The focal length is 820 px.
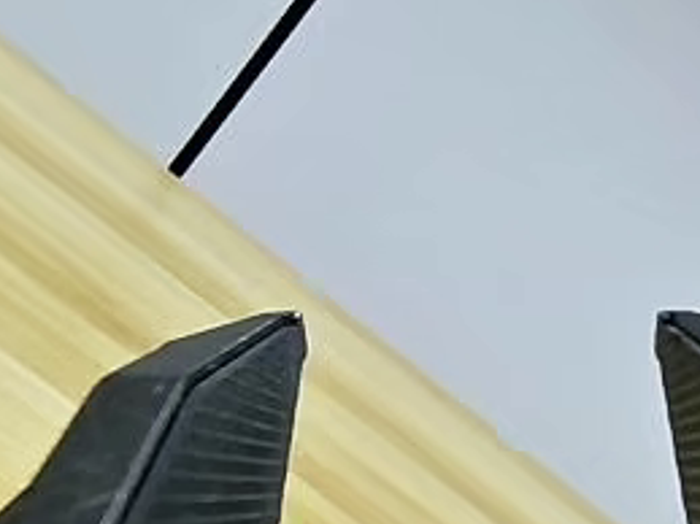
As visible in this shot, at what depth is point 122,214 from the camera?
2.186 feet

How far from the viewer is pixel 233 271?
712 millimetres

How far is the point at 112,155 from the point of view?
761 millimetres

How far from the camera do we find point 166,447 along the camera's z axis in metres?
0.072

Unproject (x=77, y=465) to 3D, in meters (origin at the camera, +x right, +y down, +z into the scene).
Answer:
(-0.021, 0.016, 0.071)

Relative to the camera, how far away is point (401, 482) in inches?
22.96

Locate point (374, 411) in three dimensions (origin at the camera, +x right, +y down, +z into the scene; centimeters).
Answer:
(2.0, 11.9, 65.2)

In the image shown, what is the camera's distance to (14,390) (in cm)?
41.6

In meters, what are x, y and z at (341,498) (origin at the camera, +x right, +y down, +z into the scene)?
(-0.004, 0.146, 0.512)

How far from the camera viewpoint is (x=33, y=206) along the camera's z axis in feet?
1.916

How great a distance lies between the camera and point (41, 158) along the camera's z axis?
0.662m

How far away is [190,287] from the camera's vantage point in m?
0.636
